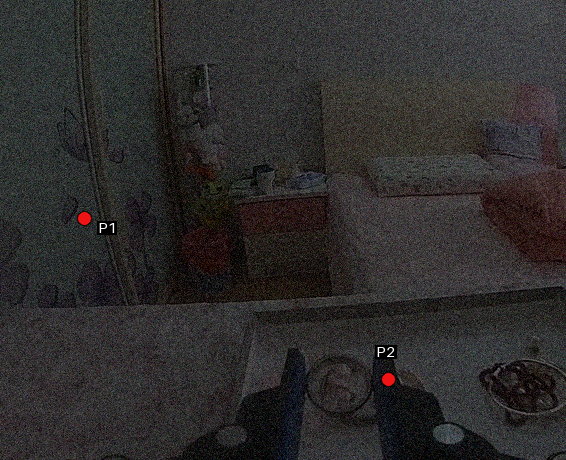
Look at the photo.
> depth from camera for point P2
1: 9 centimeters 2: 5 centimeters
1
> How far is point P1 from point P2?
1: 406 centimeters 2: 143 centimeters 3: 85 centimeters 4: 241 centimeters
2
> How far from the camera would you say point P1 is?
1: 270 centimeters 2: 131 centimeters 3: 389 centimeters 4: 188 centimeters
2
